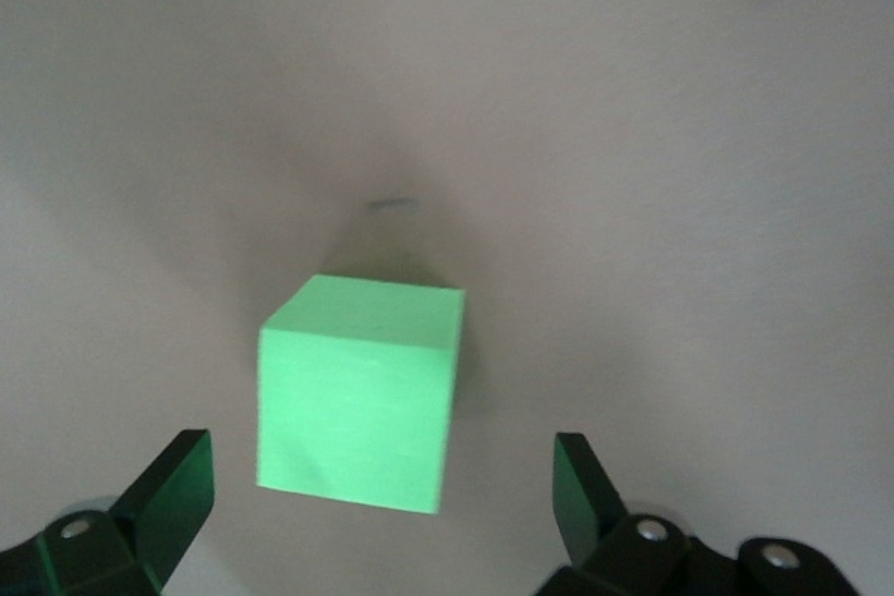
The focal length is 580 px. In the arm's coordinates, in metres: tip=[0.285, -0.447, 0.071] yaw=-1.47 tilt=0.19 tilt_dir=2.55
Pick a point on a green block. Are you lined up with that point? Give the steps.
Green block: pixel (363, 390)
Where the gripper would land: (392, 435)
Offset right in the picture ≈ -0.009 m
Offset up in the picture ≈ 0.015 m
Picture right, in the arm's axes = (cos(yaw), sin(yaw)) = (cos(-1.47), sin(-1.47)) = (0.101, -0.995)
Picture up, in the arm's axes = (-sin(yaw), cos(yaw)) = (0.995, 0.101)
Move = offset right × picture right + offset up × picture up = -0.009 × (0.101, -0.995) + 0.015 × (0.995, 0.101) = (0.014, 0.010) m
New position = tip + move = (0.285, -0.447) + (0.014, 0.010) = (0.299, -0.437) m
Distance to move = √(0.014² + 0.010²) = 0.017 m
Lined up (within 0.02 m)? 0.017 < 0.02, so yes
